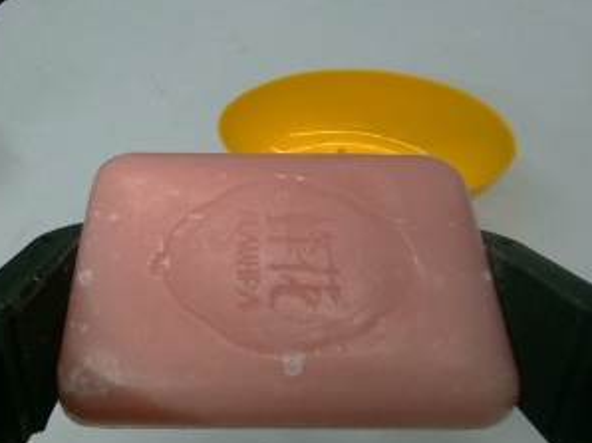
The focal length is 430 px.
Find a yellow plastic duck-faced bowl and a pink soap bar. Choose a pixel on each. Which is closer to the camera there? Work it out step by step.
Yellow plastic duck-faced bowl: at (356, 112), depth ≈ 21.6 cm
Pink soap bar: at (285, 300), depth ≈ 7.5 cm
Comparison: 7.5 < 21.6
Answer: pink soap bar
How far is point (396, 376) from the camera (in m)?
0.07
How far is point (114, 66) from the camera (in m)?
0.37
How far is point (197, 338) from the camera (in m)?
0.07
